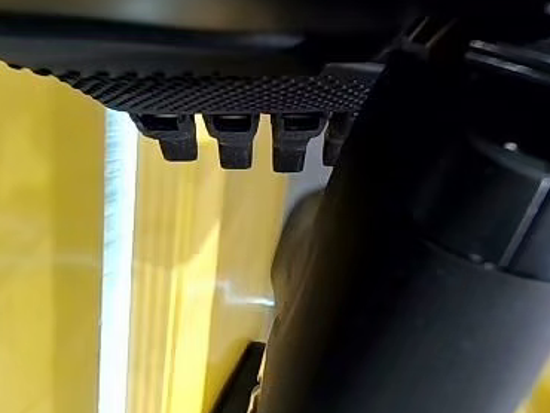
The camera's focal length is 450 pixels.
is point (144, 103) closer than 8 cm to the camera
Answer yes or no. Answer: No.
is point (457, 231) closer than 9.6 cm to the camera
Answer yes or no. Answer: Yes.
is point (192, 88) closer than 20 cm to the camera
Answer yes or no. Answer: Yes.
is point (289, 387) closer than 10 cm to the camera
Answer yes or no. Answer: Yes.
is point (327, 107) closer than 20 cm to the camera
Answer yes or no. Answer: Yes.
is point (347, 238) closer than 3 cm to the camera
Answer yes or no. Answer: No.
